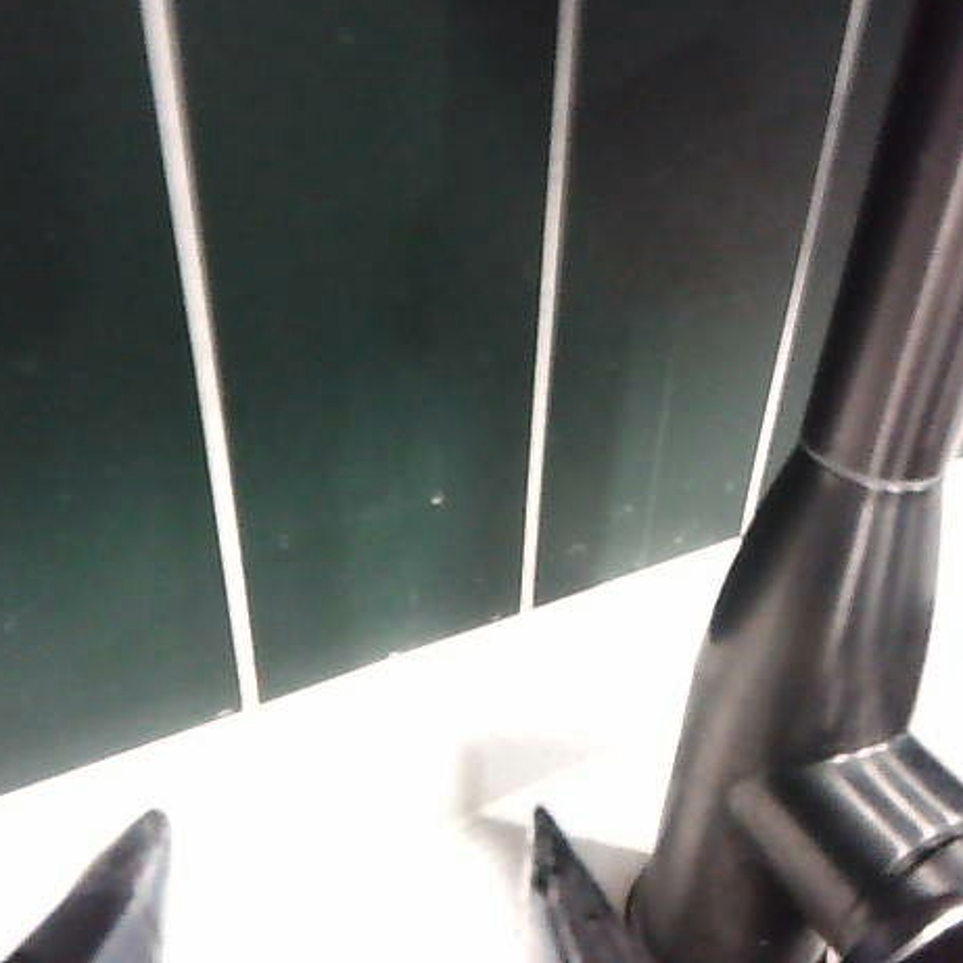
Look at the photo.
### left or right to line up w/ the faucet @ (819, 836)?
Easy: right.

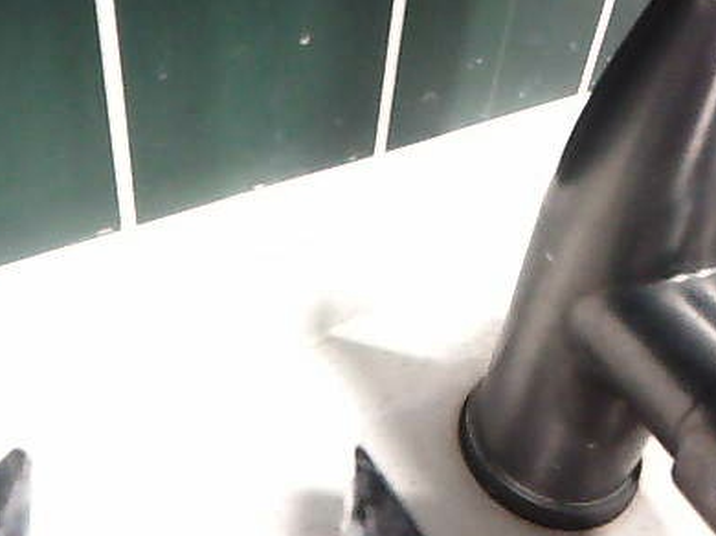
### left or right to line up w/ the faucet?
Easy: right.

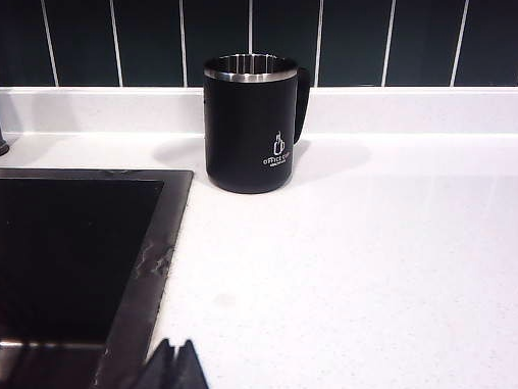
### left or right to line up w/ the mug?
Easy: right.

